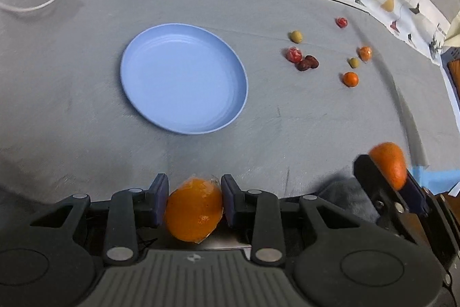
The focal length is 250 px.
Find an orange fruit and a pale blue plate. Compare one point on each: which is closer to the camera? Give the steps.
Orange fruit: pixel (194, 210), depth ~ 13.0 cm
Pale blue plate: pixel (183, 79), depth ~ 39.4 cm
Compare the depths: 13.0 < 39.4
Closer to the camera: orange fruit
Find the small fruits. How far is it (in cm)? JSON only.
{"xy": [298, 57], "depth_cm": 47.6}
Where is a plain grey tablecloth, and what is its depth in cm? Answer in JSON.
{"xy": [33, 82], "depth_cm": 24.5}
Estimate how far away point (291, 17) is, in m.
0.547
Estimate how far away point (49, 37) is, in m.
0.284
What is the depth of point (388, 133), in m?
0.492
